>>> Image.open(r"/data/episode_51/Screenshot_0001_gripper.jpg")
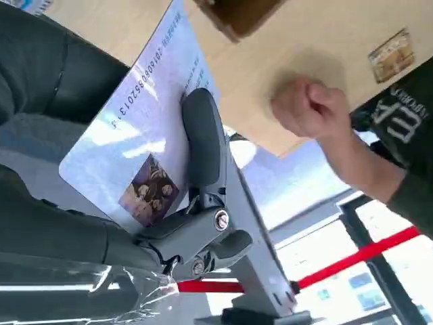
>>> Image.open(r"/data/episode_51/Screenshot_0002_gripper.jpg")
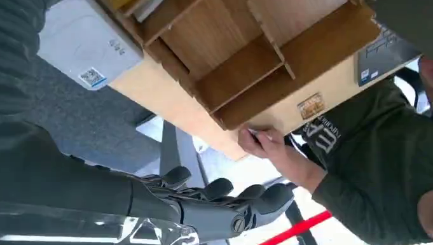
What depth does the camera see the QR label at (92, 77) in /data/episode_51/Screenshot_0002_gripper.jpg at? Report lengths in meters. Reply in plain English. The QR label at (92, 77) in /data/episode_51/Screenshot_0002_gripper.jpg is at a depth of 0.3 m.
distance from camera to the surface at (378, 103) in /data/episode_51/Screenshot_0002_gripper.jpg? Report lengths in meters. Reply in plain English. The z-distance from the camera to the surface at (378, 103) in /data/episode_51/Screenshot_0002_gripper.jpg is 0.9 m.
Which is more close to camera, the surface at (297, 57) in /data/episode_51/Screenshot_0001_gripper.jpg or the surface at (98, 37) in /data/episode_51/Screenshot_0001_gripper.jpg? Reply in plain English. Between the surface at (297, 57) in /data/episode_51/Screenshot_0001_gripper.jpg and the surface at (98, 37) in /data/episode_51/Screenshot_0001_gripper.jpg, the lens is nearest to the surface at (98, 37) in /data/episode_51/Screenshot_0001_gripper.jpg.
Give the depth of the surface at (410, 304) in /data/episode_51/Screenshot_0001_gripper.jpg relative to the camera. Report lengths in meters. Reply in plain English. The surface at (410, 304) in /data/episode_51/Screenshot_0001_gripper.jpg sits 2.6 m from the camera.
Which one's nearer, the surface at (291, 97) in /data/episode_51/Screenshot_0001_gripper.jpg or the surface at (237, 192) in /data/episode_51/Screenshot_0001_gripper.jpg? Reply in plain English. When the surface at (291, 97) in /data/episode_51/Screenshot_0001_gripper.jpg and the surface at (237, 192) in /data/episode_51/Screenshot_0001_gripper.jpg are compared by distance to the camera, the closer is the surface at (291, 97) in /data/episode_51/Screenshot_0001_gripper.jpg.
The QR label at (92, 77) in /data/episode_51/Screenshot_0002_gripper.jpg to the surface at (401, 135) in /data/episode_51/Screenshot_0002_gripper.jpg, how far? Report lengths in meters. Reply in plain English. Taking depth into account, the QR label at (92, 77) in /data/episode_51/Screenshot_0002_gripper.jpg and the surface at (401, 135) in /data/episode_51/Screenshot_0002_gripper.jpg are 0.9 m apart.
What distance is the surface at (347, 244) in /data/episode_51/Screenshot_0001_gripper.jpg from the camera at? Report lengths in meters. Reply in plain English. Along the camera's viewing axis, the surface at (347, 244) in /data/episode_51/Screenshot_0001_gripper.jpg is 3.2 m out.
